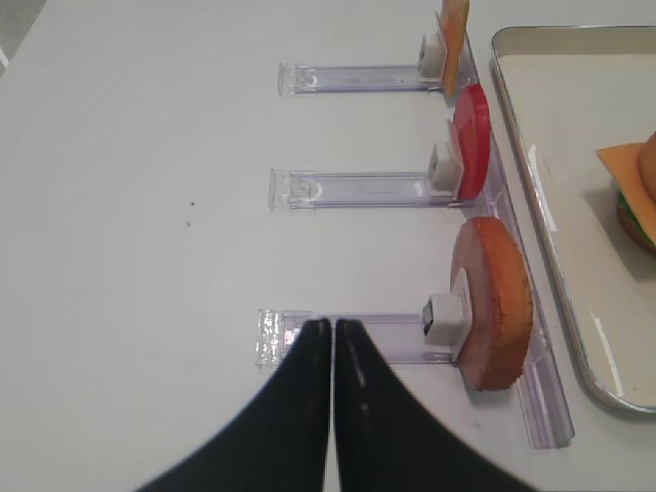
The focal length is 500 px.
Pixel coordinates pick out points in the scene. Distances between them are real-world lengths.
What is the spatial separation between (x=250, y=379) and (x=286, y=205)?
0.139 m

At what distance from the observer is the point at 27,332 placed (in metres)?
0.346

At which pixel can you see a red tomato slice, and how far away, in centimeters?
[470,138], 34.6 centimeters

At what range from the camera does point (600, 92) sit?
447 mm

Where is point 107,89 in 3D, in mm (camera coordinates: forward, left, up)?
(493, 216, 130)

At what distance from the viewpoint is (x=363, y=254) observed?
0.365 metres

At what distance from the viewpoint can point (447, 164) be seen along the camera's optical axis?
36.2cm

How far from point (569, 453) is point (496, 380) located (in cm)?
6.5

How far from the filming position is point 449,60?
43.6 centimetres

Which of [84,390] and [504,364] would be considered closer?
[504,364]

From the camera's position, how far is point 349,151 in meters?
0.429

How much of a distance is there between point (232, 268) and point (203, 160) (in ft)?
0.374

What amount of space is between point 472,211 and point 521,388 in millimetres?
133

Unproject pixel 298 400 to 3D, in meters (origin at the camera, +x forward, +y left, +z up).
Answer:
(0.081, 0.005, -0.029)

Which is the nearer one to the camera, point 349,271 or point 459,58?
point 349,271

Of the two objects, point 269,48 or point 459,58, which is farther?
point 269,48

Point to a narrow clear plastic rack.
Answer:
[400, 340]

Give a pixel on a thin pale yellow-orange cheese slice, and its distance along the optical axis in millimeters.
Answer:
(453, 31), 414 millimeters

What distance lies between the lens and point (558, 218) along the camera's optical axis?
369mm

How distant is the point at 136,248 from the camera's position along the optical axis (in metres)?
0.382
